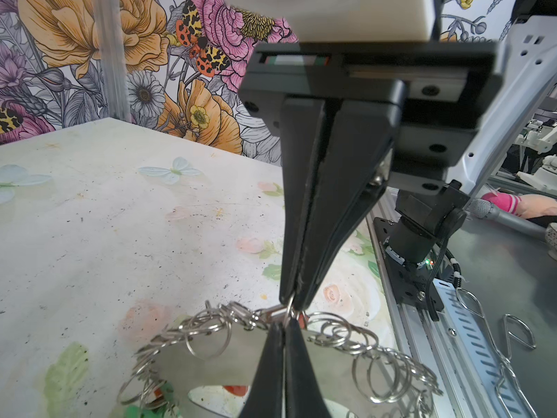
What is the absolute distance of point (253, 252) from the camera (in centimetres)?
35.9

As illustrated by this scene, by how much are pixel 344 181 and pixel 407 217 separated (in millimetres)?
335

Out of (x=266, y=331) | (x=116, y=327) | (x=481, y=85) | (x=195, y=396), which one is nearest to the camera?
(x=481, y=85)

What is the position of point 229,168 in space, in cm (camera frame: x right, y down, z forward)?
(-11.5, -9.1, 55.7)

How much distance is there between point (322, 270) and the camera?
0.100 meters

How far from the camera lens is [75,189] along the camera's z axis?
15.28 inches

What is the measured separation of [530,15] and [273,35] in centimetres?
46.4

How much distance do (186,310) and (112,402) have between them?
8.7 centimetres

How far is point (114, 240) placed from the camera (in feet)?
1.062

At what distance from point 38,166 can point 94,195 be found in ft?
0.430

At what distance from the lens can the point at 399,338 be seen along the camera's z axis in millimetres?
295

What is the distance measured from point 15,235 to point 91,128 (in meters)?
0.371

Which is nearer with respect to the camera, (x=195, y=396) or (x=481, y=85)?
(x=481, y=85)

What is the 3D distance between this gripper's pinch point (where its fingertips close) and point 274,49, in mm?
116

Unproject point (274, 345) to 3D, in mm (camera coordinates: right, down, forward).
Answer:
(-1, 42, 80)

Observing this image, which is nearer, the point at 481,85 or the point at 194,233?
the point at 481,85

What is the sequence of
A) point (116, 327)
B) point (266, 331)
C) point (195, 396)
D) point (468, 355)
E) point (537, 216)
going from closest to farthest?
point (266, 331) < point (195, 396) < point (116, 327) < point (468, 355) < point (537, 216)

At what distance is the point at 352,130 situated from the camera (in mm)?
83

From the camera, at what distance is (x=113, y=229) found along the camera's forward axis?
33.9cm

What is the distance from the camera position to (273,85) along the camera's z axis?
0.323ft

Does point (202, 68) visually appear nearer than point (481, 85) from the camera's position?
No

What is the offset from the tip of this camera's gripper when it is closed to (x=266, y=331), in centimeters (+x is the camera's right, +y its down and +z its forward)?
(-0.7, 0.2, 0.8)

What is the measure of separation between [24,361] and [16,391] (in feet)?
0.070

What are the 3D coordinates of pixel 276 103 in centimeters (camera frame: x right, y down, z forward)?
(-0.1, -4.4, 10.3)

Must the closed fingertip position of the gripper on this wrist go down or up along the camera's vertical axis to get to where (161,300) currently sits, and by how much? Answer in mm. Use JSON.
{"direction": "down", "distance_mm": 48}

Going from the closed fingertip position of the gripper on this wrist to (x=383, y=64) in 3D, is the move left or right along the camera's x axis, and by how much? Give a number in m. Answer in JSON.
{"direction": "right", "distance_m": 0.038}

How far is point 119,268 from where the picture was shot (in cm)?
29.3
